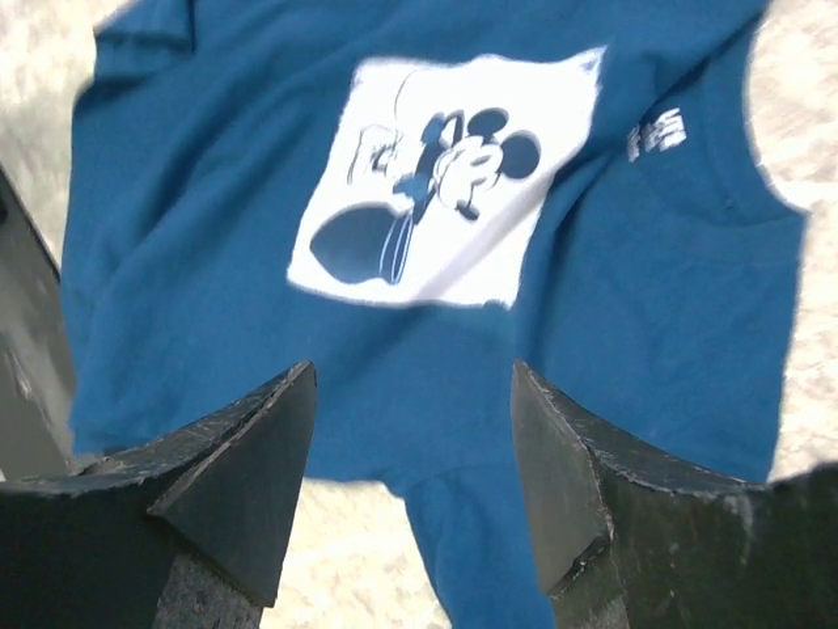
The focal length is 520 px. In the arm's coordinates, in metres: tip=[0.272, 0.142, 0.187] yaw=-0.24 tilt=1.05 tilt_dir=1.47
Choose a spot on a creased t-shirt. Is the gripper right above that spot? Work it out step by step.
Creased t-shirt: at (324, 182)
Where the gripper would land: (491, 384)
Gap right in the picture: about -0.117 m
Gap up in the picture: about 0.143 m
Picture right, in the arm's axes = (cos(yaw), sin(yaw)) = (cos(-0.24), sin(-0.24)) = (0.971, -0.238)
Picture up, in the arm's axes = (-sin(yaw), cos(yaw)) = (0.238, 0.971)
Move = gap right * picture right + gap up * picture up = -0.117 * (0.971, -0.238) + 0.143 * (0.238, 0.971) = (-0.080, 0.167) m
New position = tip + move = (0.272, 0.142) + (-0.080, 0.167) = (0.192, 0.309) m
Distance to move = sqrt((-0.080)^2 + 0.167^2) = 0.185 m
Lined up (within 0.02 m)? 0.185 >= 0.02, so no
